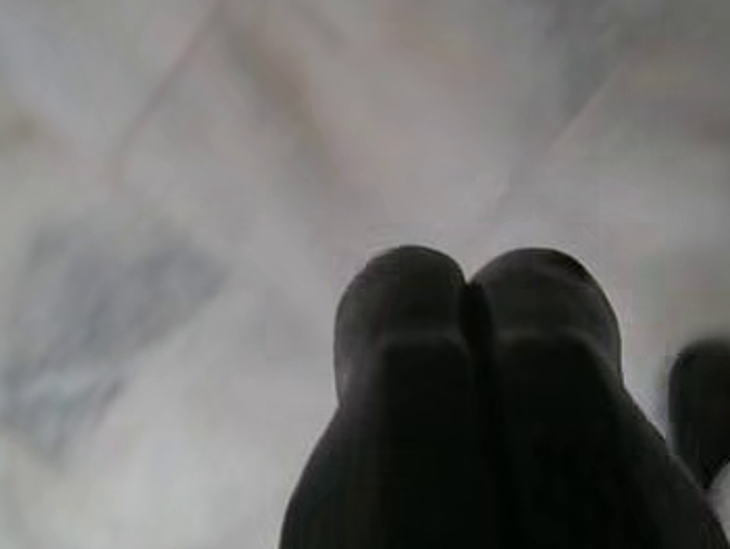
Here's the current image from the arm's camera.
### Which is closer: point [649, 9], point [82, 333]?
point [649, 9]

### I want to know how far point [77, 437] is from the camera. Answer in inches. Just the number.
28.1

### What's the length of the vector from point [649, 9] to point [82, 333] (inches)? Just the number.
19.7

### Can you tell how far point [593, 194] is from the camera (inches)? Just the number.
23.5

